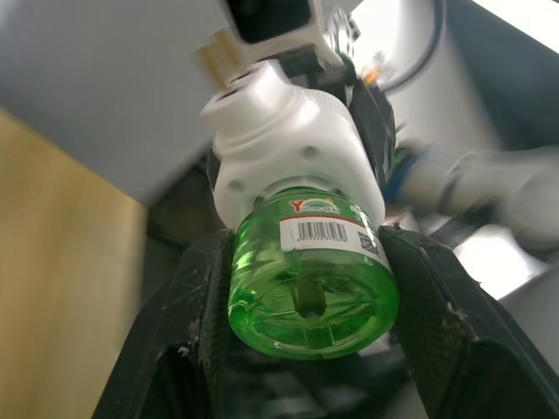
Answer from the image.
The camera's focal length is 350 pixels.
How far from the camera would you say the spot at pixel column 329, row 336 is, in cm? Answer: Approximately 8.8 centimetres.
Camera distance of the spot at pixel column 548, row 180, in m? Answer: Approximately 0.232 metres.
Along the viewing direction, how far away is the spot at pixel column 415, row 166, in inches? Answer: Approximately 11.0 inches.
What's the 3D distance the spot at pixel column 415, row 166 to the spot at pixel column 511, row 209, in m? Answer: Approximately 0.075 metres.
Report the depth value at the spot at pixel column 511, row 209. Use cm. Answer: Approximately 24.3 centimetres.
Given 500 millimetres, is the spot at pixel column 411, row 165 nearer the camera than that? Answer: Yes.
